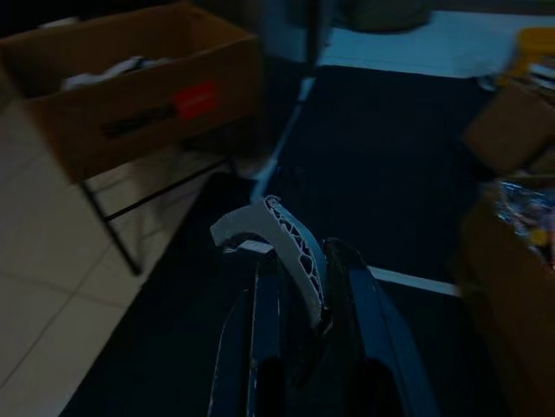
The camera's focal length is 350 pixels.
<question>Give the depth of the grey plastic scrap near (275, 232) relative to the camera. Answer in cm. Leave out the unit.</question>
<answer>9.4</answer>
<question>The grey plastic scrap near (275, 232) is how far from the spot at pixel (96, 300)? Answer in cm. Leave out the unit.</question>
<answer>98.7</answer>
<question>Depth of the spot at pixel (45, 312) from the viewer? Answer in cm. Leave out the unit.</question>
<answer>91.5</answer>
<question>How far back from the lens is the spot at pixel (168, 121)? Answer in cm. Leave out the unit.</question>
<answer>71.2</answer>
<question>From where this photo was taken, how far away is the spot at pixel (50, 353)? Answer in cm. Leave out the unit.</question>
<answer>84.1</answer>
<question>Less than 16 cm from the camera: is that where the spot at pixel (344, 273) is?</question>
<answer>Yes.</answer>
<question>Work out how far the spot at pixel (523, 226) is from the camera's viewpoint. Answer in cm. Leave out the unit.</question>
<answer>61.5</answer>
